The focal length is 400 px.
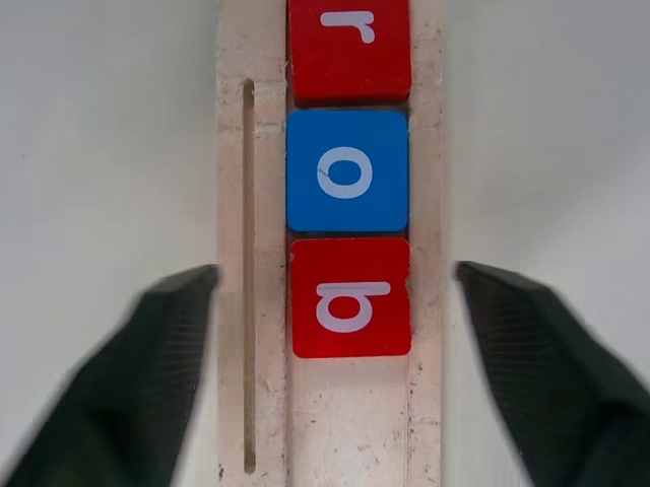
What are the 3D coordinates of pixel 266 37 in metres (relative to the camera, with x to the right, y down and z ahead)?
(-0.014, -0.054, 0.104)

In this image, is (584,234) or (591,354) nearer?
(591,354)

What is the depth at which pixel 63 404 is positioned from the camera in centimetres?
6.0

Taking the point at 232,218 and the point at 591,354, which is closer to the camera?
the point at 591,354

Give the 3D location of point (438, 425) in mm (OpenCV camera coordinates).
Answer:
(32, 50, 109)

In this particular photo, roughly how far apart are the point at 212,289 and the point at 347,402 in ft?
0.152

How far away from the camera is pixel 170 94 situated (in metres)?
0.120

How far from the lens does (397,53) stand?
9.8 centimetres

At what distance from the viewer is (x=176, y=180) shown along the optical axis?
0.120m

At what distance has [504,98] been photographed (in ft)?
0.393

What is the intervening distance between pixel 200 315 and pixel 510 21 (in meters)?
0.123

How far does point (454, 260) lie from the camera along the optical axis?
0.396 feet

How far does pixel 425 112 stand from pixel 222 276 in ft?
0.220

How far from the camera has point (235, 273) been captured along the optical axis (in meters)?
0.100

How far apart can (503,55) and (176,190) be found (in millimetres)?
107

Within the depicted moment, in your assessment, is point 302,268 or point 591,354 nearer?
point 591,354

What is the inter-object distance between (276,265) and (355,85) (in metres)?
0.049

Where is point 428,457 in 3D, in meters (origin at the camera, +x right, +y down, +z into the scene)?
(0.030, 0.060, 0.111)

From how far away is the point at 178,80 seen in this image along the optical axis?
0.397 ft

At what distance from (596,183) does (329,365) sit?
0.316ft

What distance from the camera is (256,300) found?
10.0 cm
